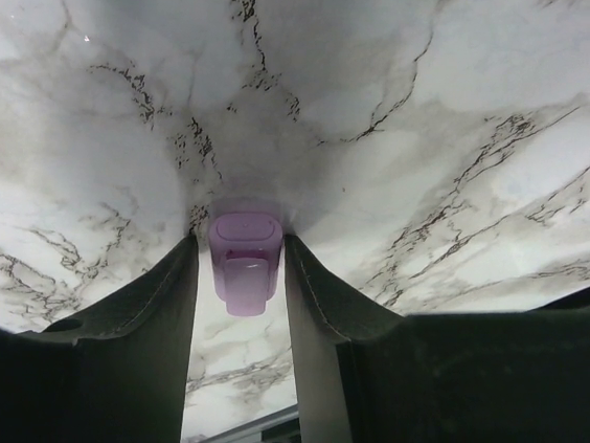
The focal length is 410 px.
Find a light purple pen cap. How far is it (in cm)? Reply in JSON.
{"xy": [246, 239], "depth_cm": 12.9}
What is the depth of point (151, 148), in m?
0.113
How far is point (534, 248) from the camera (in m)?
0.156
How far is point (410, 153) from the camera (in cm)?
11.6
